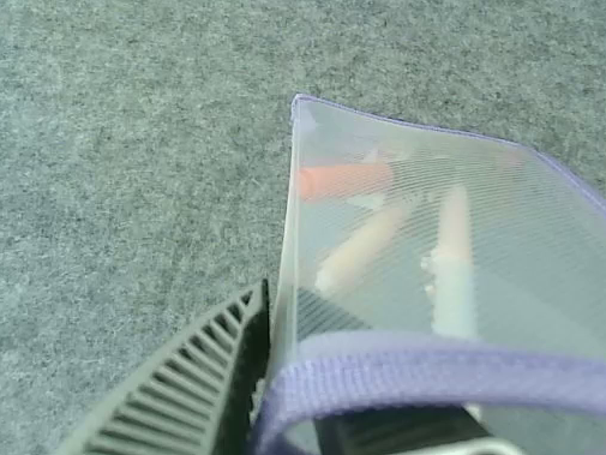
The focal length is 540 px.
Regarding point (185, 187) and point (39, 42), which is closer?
point (185, 187)

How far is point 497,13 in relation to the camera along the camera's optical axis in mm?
312

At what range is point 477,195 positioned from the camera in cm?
25.7

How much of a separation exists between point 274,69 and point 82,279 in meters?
0.15

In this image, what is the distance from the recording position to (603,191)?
28.1 centimetres

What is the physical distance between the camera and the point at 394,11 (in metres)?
0.31

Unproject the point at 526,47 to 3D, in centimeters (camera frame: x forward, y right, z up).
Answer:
(30.6, 12.8, 10.3)

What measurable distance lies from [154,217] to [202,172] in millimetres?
33

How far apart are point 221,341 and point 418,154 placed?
0.18 m

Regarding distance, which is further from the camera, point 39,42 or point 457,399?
point 39,42

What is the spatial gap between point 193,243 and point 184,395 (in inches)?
6.95

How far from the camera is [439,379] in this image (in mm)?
86

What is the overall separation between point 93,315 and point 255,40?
167 mm

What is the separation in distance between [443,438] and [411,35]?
0.27 metres

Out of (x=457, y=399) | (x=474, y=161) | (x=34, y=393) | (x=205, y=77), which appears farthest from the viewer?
(x=205, y=77)

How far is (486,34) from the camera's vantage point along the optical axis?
0.31 m

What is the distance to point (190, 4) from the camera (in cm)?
30.4

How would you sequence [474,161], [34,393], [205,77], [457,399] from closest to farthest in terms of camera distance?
[457,399], [34,393], [474,161], [205,77]

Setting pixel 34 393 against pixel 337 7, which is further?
pixel 337 7

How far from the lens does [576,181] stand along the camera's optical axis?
0.912ft

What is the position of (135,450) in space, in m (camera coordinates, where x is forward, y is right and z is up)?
(0.081, -0.024, -0.032)

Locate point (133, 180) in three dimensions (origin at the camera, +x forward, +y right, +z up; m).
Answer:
(0.272, -0.085, 0.023)

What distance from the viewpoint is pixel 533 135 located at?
0.29 m
